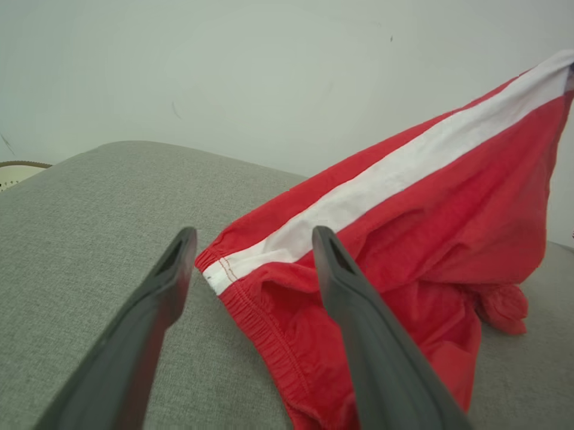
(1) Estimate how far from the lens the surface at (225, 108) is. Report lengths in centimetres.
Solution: Approximately 56.7 cm.
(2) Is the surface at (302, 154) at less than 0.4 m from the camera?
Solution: No.
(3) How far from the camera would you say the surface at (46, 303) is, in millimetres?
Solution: Somewhere near 171 mm.
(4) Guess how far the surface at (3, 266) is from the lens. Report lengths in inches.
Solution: Maybe 7.3 in.
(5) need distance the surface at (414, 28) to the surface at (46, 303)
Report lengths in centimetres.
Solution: Straight line: 62.6 cm.
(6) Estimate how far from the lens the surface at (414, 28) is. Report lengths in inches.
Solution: 19.8 in or so.
